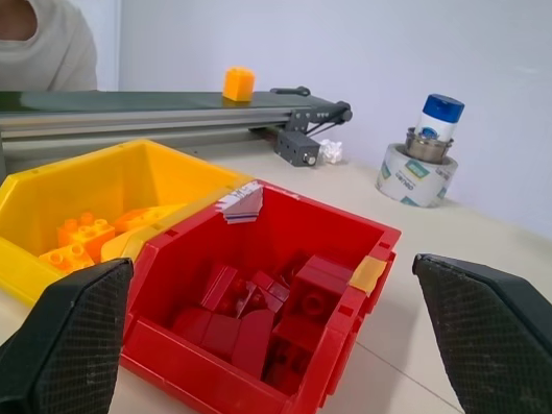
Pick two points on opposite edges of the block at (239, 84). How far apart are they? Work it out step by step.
Actual size ≈ 4.1 cm
Edges: (226, 82), (252, 86)
Apparent size = √((252 − 226)² + (86 − 82)²) = 26 px
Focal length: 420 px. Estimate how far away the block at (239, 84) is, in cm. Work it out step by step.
Depth = focal length × actual size / apparent size = 420 × 4.1 / 26 = 66.2 cm
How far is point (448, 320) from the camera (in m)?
0.089
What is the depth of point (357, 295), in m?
0.213
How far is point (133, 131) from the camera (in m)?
0.514
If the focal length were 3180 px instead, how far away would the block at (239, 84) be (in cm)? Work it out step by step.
Depth = focal length × actual size / apparent size = 3180 × 4.1 / 26 = 501.5 cm
